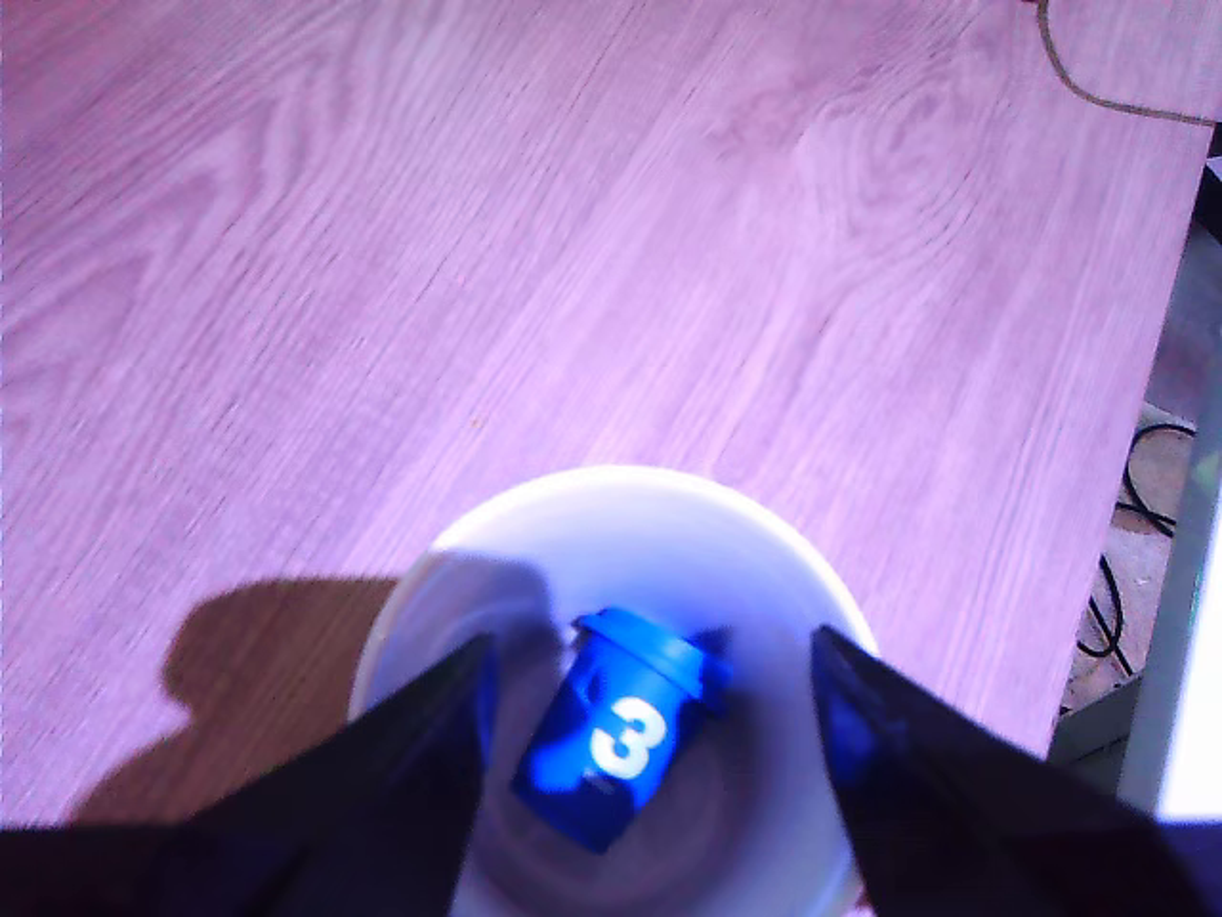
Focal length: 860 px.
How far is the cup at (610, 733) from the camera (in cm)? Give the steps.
Physical span ~ 4.4 cm
Opposite edges: (557, 828), (669, 631)
Span in the image = sqrt((669 - 557)**2 + (828 - 631)**2) = 227 px
Depth = focal length * physical span / span in the image = 860 * 4.4 / 227 = 16.7 cm
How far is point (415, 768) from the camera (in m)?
0.09
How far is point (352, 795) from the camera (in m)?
0.08
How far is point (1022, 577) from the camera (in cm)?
23.0
